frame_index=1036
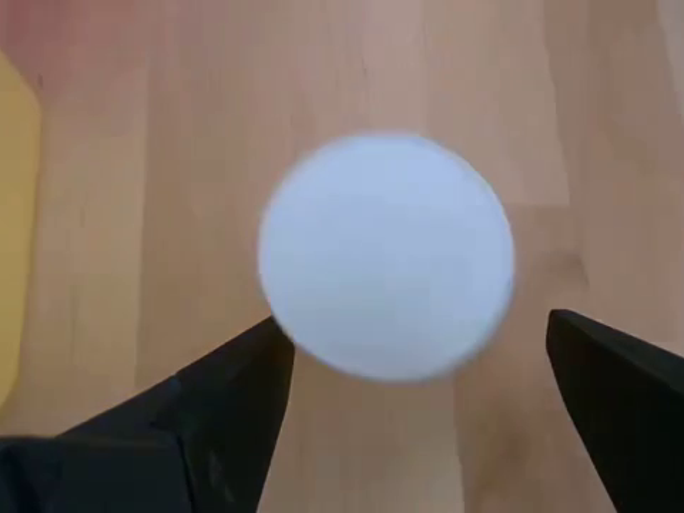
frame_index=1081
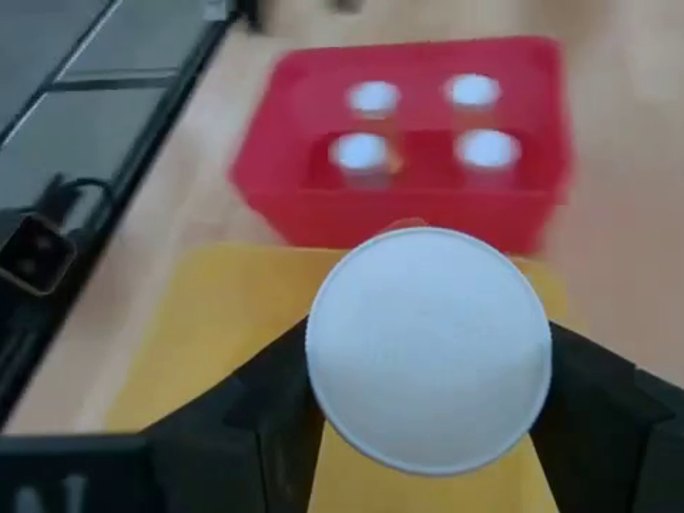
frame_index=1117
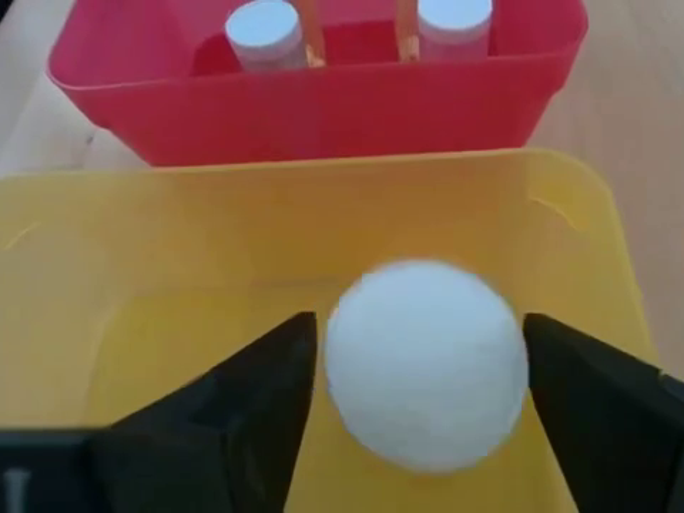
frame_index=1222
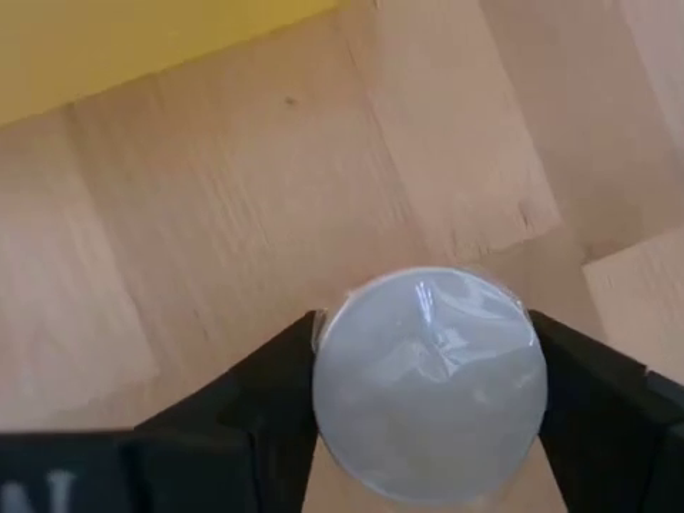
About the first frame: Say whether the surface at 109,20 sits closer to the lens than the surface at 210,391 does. no
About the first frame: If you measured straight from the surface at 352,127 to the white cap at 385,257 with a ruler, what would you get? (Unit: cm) 9.0 cm
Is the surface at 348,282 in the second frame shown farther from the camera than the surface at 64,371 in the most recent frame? no
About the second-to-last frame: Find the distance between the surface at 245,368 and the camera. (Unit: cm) 7.6 cm
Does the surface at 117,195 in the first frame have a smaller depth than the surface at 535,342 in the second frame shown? no
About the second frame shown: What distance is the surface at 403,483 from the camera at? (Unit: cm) 21.6 cm
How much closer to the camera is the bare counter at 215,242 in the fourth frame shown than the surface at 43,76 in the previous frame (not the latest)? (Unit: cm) 12.6 cm
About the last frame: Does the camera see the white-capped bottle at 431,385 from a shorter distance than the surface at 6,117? yes
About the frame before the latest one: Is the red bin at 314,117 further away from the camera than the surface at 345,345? yes
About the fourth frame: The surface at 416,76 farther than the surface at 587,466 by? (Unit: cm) 7.8 cm
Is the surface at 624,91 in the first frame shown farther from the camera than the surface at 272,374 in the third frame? yes
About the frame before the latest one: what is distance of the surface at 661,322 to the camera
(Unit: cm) 16.0 cm
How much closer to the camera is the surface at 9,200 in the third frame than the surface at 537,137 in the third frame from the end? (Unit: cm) 12.0 cm
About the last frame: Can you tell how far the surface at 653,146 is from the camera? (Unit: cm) 14.8 cm
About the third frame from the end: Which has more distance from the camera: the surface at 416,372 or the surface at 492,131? the surface at 492,131
